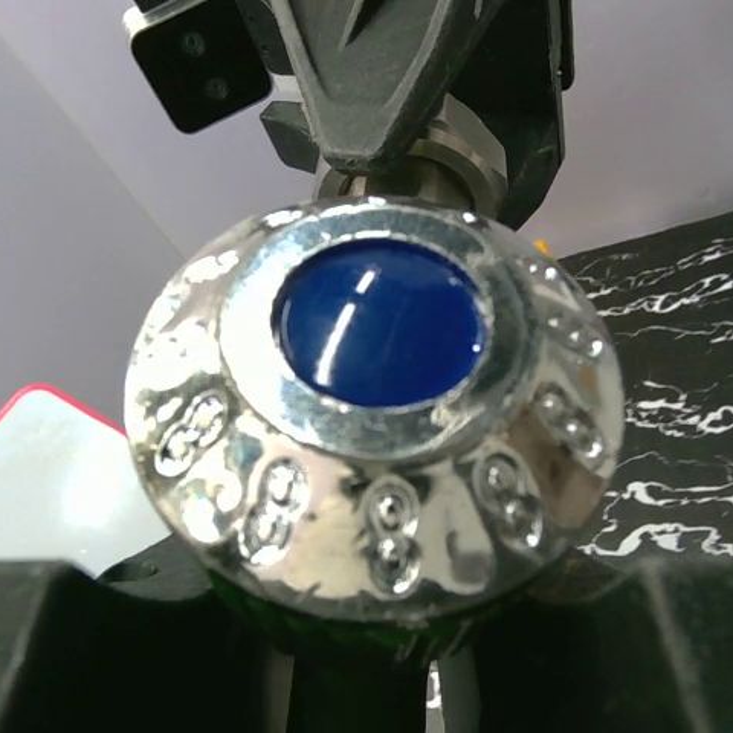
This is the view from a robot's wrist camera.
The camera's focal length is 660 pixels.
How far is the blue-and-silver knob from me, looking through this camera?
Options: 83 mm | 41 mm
41 mm
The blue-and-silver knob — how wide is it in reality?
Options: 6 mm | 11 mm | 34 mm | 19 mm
34 mm
